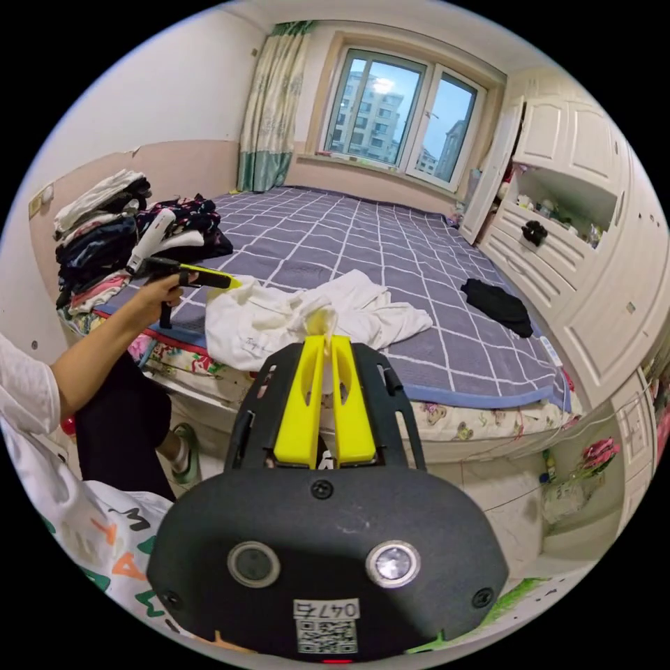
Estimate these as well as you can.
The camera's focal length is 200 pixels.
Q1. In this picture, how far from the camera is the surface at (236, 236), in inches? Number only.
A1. 45.2

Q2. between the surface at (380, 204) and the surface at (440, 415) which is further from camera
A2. surface at (380, 204)

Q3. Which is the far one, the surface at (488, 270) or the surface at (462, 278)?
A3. surface at (488, 270)

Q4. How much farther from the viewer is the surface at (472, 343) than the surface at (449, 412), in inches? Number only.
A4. 9.9

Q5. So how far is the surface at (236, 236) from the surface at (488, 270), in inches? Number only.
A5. 93.5

